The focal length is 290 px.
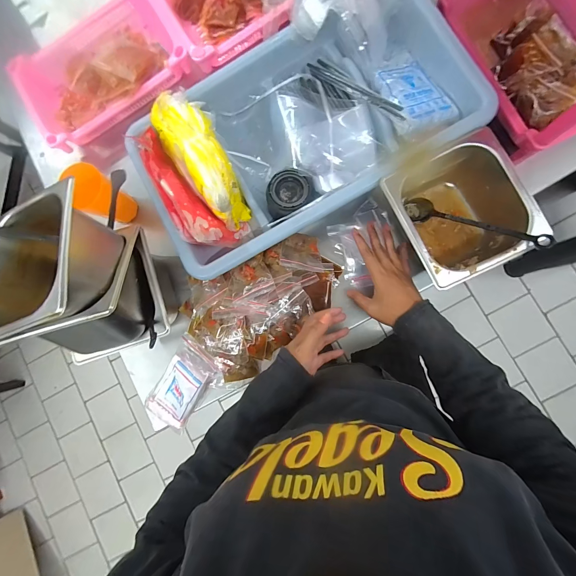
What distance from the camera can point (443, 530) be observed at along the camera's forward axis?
0.177 meters

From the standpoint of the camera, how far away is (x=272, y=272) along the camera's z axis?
48.8cm

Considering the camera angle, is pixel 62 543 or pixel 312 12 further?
pixel 62 543

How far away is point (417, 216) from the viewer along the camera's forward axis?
478 mm

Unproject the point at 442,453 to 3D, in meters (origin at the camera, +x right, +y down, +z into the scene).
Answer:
(0.120, 0.129, 0.225)

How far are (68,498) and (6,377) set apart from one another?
629mm

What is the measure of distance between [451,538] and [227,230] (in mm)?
454

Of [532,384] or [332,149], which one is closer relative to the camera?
[332,149]

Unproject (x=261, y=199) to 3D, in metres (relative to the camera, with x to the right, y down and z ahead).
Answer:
(-0.044, -0.147, 0.487)

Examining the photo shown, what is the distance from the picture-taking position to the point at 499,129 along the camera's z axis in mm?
469

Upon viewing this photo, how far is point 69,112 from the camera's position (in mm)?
561

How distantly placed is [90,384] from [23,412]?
34.8 centimetres

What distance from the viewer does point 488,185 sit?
427 millimetres

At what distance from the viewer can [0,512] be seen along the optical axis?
4.436ft

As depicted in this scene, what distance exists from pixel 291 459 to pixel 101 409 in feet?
5.003

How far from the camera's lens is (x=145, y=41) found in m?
0.552

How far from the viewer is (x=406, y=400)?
364 mm

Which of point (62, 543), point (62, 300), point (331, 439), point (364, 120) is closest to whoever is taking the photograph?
point (331, 439)

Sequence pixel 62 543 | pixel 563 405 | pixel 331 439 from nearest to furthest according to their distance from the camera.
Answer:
pixel 331 439 < pixel 563 405 < pixel 62 543

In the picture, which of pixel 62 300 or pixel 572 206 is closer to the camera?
pixel 62 300

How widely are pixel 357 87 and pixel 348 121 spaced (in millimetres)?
56

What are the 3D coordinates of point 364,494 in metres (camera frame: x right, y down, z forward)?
(0.056, 0.152, 0.213)

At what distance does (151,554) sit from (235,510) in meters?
0.145
